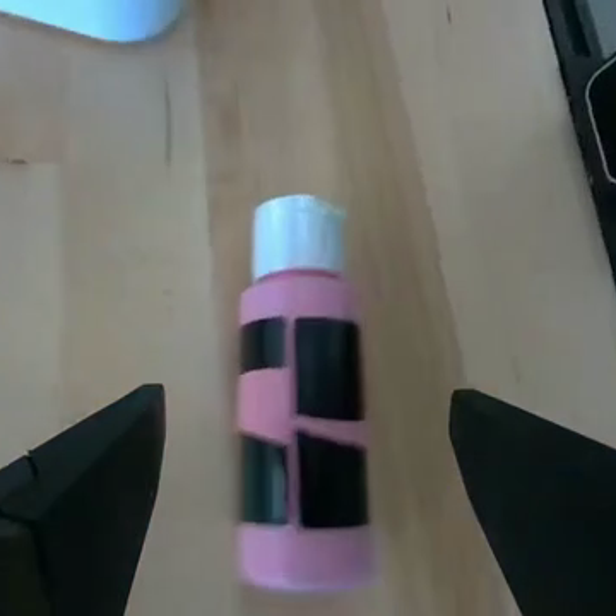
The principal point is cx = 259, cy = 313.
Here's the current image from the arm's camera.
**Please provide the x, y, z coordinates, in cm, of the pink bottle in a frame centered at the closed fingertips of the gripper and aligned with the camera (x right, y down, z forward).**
(0.1, 3.3, 1.7)

